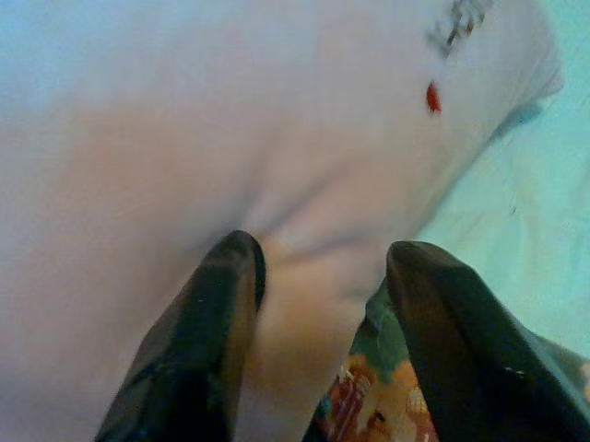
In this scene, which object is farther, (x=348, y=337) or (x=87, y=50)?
(x=348, y=337)

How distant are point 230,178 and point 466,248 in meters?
0.162

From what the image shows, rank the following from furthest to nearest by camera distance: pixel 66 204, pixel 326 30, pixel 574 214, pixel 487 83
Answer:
pixel 574 214 > pixel 487 83 > pixel 326 30 > pixel 66 204

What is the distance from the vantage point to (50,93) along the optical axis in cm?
8.4

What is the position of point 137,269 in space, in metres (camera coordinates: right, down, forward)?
(-0.037, 0.012, 0.090)

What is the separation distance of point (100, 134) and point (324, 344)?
0.274 feet

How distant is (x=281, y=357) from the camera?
0.107 metres

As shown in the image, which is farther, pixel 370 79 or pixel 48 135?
pixel 370 79

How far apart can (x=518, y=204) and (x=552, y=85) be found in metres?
0.082

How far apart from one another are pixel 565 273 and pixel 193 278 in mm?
211

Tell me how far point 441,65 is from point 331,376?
0.124 metres

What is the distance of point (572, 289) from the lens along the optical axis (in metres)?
0.197

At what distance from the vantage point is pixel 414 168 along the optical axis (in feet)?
0.443

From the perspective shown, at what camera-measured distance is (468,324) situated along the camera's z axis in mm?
64

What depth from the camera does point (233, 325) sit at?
68 millimetres

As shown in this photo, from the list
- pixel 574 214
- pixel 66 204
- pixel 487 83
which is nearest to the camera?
pixel 66 204

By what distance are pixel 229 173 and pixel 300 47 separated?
0.046 metres

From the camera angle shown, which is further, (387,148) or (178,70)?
(387,148)

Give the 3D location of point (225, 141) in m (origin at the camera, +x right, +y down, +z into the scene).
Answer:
(-0.018, -0.020, 0.099)

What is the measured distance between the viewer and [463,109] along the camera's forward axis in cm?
15.9

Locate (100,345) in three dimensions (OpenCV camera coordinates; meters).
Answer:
(-0.044, 0.029, 0.086)

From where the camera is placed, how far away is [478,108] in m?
0.171

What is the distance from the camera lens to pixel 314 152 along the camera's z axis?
0.113 metres
